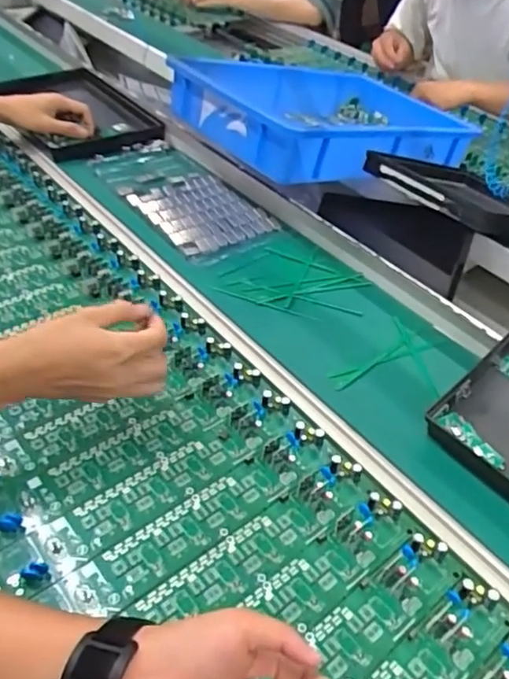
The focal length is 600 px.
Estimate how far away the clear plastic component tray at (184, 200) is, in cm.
86.2
